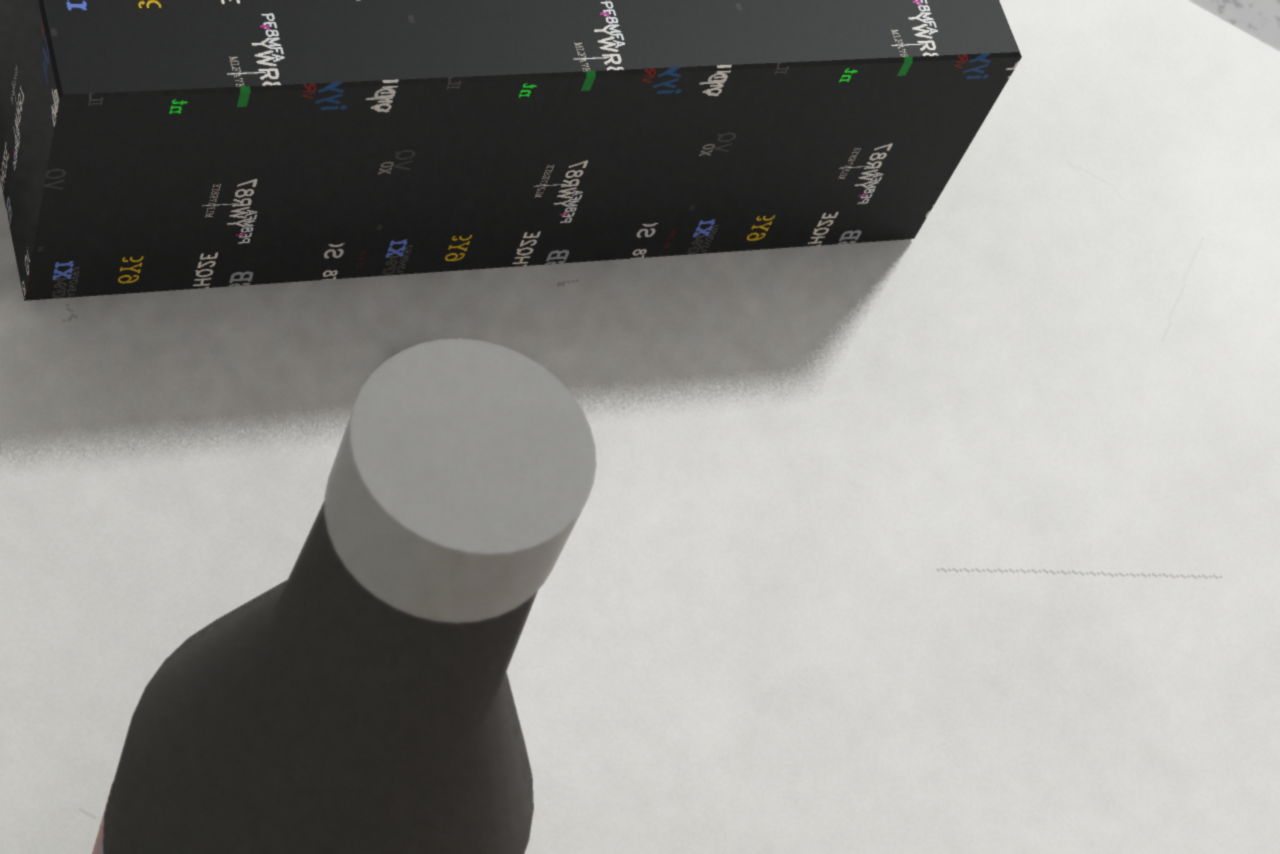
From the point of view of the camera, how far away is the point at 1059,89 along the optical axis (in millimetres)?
735

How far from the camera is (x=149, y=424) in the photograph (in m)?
0.614

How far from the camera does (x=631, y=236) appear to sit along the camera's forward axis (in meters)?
0.661

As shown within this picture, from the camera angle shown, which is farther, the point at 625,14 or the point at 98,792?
the point at 625,14

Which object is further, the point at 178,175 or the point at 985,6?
the point at 985,6

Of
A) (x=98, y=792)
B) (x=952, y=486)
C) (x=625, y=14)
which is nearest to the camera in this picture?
(x=98, y=792)

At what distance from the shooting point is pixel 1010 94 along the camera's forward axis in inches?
28.72

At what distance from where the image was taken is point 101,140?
57.9cm

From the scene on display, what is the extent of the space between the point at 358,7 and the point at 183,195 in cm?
5.2

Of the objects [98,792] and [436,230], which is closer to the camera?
[98,792]

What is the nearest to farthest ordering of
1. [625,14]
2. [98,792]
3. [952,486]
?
[98,792] < [625,14] < [952,486]

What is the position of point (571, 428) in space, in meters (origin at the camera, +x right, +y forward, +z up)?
(-0.008, 0.358, 0.000)

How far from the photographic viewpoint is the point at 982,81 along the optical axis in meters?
0.644

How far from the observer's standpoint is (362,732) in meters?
0.383

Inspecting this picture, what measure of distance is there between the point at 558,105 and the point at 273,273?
0.246 ft

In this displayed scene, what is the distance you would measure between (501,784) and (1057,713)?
0.251 m

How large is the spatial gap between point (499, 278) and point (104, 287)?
0.289 feet

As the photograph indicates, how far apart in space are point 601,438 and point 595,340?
26mm

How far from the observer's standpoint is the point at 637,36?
0.612 metres

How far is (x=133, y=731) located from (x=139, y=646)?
16.6 centimetres

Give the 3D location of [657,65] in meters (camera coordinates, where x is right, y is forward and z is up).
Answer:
(0.004, 0.610, 0.074)

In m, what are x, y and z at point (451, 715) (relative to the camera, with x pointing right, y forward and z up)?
(-0.024, 0.382, -0.037)

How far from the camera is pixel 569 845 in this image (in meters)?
0.588
